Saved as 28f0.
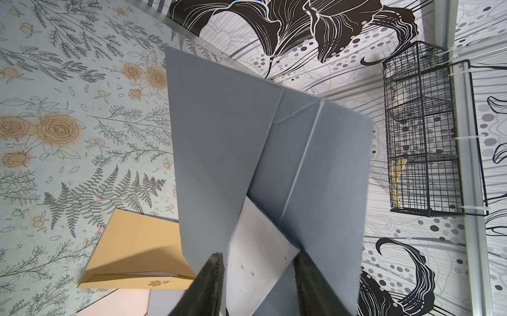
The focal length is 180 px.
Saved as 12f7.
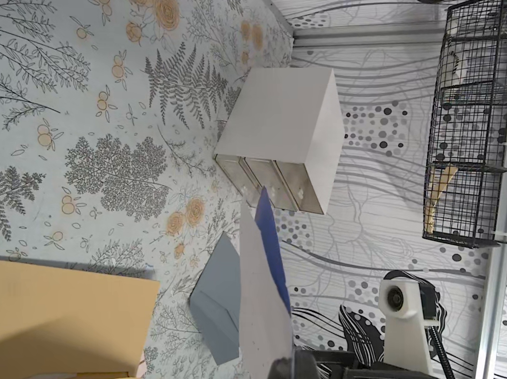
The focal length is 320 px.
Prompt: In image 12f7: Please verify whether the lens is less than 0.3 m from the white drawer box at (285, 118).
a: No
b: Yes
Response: a

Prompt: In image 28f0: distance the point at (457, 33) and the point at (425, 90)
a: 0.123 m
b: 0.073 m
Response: a

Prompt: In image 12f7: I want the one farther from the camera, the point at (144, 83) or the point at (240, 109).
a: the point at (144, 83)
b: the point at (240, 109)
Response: b

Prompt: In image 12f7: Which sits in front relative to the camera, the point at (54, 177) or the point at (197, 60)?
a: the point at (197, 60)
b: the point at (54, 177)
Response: b

